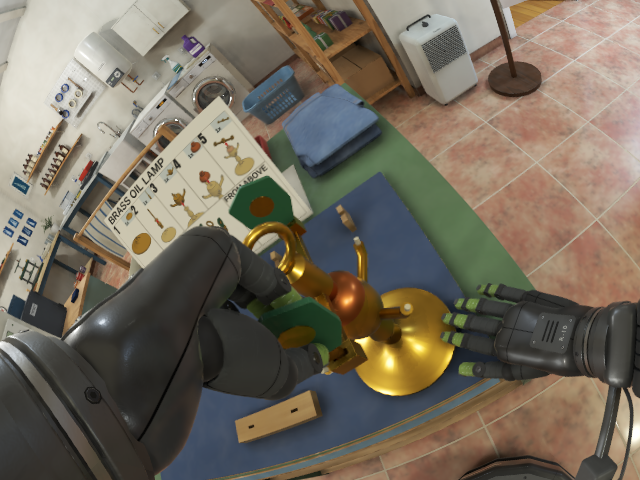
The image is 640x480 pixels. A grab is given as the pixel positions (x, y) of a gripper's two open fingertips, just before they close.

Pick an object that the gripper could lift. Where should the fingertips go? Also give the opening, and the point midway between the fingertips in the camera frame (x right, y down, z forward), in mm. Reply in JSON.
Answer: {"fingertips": [[273, 401], [281, 438]], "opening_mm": 63, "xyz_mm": [-66, 278, 439]}

